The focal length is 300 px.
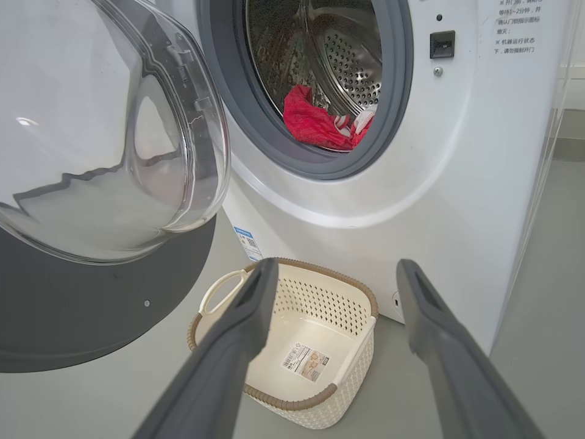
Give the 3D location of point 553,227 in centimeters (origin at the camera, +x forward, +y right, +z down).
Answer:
(59.9, 58.4, 1.9)

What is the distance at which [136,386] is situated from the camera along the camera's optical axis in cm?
60.1

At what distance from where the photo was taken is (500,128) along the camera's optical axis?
0.795 ft

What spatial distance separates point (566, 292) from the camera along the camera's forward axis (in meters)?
0.48

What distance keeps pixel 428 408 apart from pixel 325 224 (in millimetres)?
315

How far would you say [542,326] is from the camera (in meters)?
0.45

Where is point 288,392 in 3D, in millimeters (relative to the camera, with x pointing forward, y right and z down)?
(498, -5, 287)

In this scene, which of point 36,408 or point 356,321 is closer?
point 356,321

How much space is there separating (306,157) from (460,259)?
274 mm

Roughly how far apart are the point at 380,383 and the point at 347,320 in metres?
0.12

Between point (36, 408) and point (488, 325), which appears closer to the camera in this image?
point (488, 325)

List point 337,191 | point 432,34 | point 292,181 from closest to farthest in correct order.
point 432,34 < point 337,191 < point 292,181

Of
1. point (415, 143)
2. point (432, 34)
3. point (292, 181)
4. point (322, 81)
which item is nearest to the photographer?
point (432, 34)

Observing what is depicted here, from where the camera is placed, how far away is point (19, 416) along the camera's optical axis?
0.62 metres

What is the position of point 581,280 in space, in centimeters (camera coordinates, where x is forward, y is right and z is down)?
(48.6, 53.5, 11.4)

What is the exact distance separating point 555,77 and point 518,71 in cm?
2.6

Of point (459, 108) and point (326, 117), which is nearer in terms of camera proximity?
point (459, 108)

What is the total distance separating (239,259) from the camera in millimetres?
845

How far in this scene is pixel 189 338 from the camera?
0.50 meters

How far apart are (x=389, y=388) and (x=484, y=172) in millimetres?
363

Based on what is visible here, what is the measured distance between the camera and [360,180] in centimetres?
41.4

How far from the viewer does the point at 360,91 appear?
2.051 ft

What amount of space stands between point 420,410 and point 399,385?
0.153 feet
